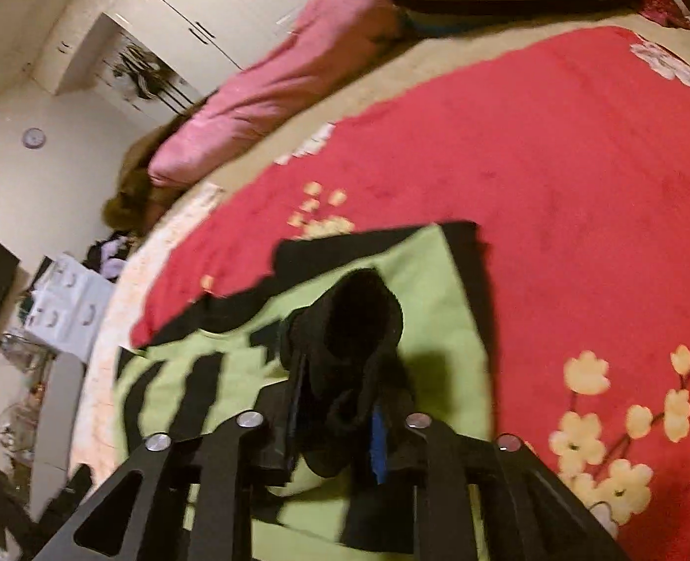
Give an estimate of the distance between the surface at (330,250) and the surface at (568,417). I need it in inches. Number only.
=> 7.7
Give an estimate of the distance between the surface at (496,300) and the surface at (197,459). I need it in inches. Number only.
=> 6.1
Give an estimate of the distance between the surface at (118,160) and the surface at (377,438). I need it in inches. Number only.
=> 124.4
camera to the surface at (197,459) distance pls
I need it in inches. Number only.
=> 2.4
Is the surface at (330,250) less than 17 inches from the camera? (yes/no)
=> yes
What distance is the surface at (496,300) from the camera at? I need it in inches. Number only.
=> 6.0
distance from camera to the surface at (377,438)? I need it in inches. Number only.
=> 3.0
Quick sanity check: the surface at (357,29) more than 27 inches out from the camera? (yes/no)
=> no
